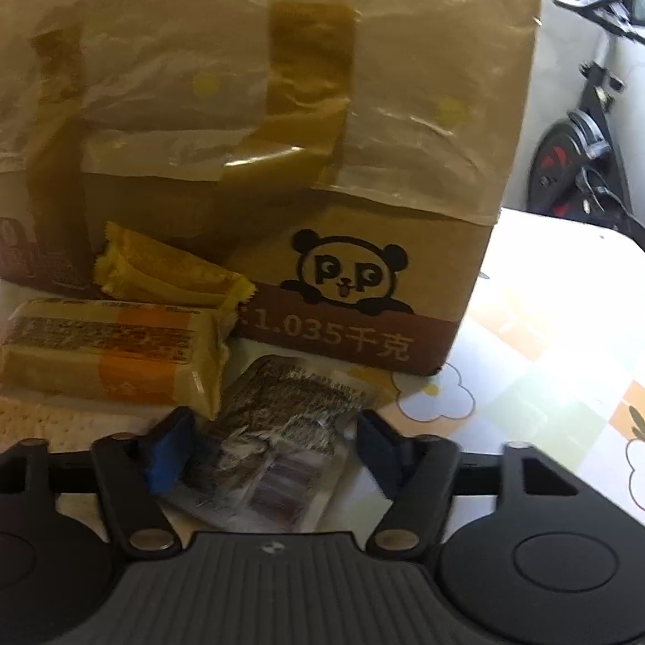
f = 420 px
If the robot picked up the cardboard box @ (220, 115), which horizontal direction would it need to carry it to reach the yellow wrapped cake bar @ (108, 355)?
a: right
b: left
b

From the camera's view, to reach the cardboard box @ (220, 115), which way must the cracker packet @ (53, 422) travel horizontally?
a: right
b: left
a

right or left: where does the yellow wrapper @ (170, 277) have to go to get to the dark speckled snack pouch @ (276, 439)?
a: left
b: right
b

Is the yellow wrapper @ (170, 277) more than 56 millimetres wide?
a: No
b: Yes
a

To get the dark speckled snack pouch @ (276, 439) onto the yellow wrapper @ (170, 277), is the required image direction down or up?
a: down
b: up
b

